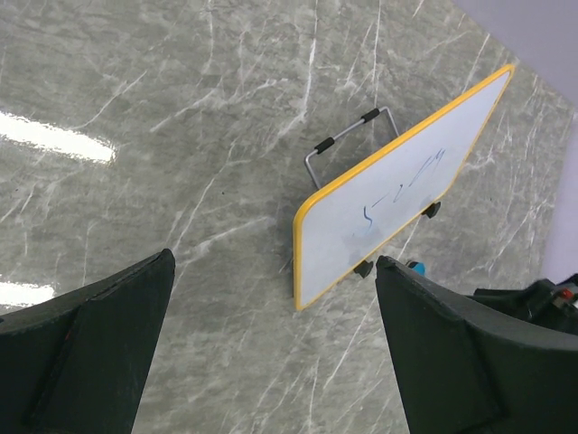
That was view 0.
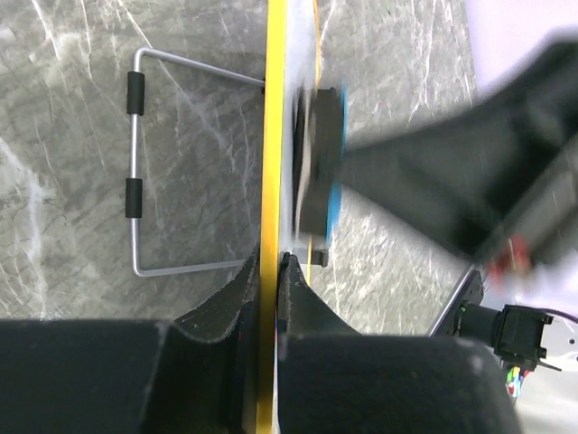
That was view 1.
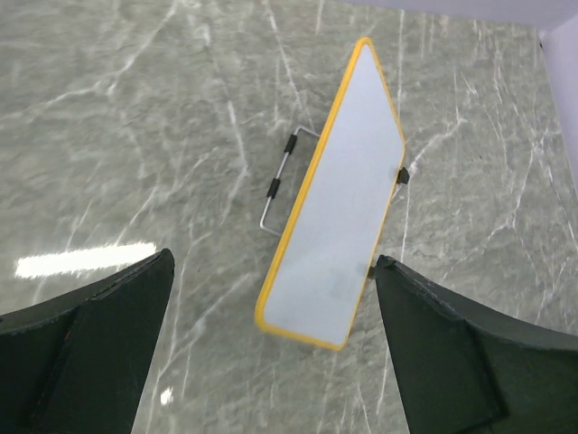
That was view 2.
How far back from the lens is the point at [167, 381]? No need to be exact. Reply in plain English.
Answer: I'd say 39 centimetres.
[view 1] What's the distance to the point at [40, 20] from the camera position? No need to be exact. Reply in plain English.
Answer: The depth is 19 centimetres.
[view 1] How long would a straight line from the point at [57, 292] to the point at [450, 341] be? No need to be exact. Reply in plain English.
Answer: Straight line: 24 centimetres.
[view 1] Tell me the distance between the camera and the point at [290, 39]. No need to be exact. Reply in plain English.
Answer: I'd say 12 centimetres.
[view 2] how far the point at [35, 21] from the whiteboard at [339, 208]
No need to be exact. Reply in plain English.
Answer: About 40 centimetres, straight-line.
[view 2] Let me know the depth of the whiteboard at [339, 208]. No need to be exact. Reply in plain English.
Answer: 36 centimetres from the camera.
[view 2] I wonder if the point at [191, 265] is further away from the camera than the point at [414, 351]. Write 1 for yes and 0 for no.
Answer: 1
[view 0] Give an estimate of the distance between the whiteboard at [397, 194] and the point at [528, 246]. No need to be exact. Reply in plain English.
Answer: Best guess: 49 centimetres.
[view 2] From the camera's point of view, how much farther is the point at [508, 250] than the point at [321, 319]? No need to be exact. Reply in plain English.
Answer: Something like 21 centimetres.
